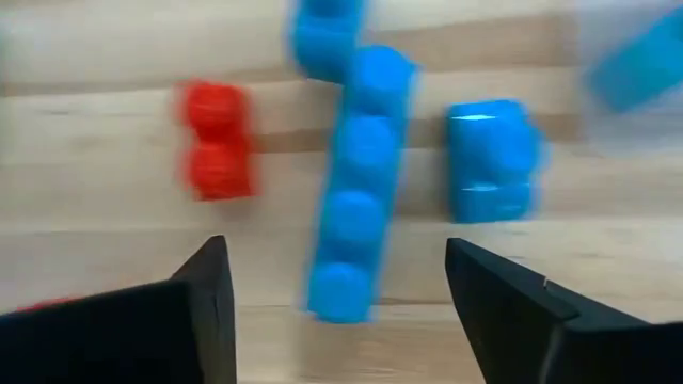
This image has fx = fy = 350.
(1) Which half of the photo could you skip when looking for the red block @ 215,110, left or right?
Solution: right
(2) If the arm must grab whichever item is horizontally nearer the left edge of the image, which does it take, the red block @ 215,110 or the long blue block @ 328,19?
Solution: the red block
(3) Cropping slivers off the image's lower edge, which object is lost sooner, the long blue block @ 328,19 or the red block @ 215,110?
Solution: the red block
